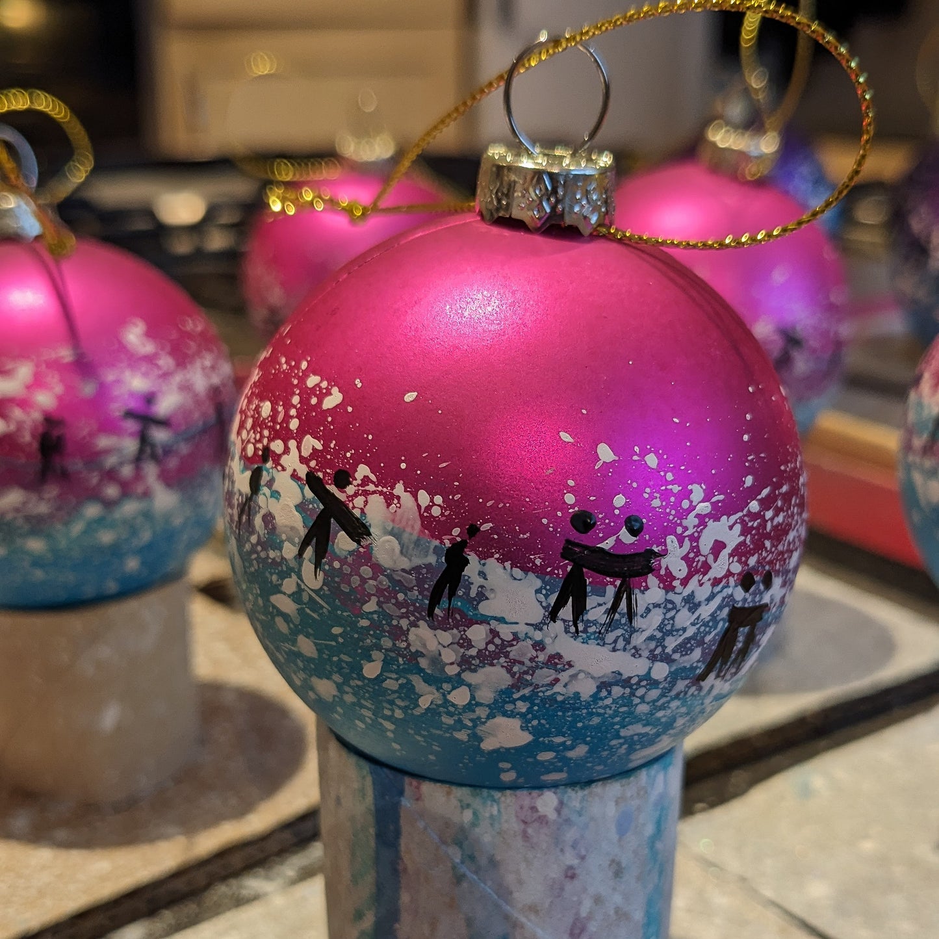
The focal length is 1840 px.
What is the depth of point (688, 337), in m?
0.222
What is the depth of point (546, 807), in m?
0.234
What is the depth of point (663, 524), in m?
0.214
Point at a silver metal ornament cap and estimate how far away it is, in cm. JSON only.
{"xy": [546, 187], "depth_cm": 22.9}
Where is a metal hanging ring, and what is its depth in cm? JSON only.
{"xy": [518, 67], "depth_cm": 22.9}
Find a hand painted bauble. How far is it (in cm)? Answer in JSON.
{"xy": [512, 503], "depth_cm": 21.1}
